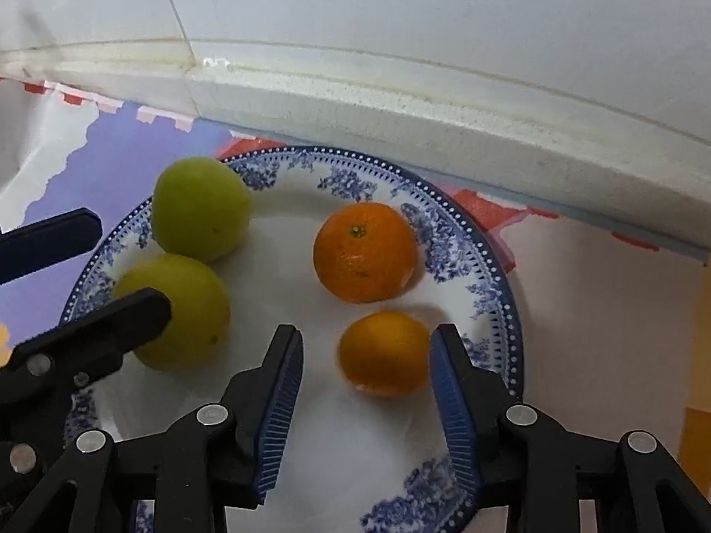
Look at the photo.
Operator: Before I pick it up, is the big orange at (365, 247) wider than 3 inches?
A: No
B: Yes
Robot: A
Operator: What's the depth to the plate?
A: 8 inches
B: 5 inches
Robot: B
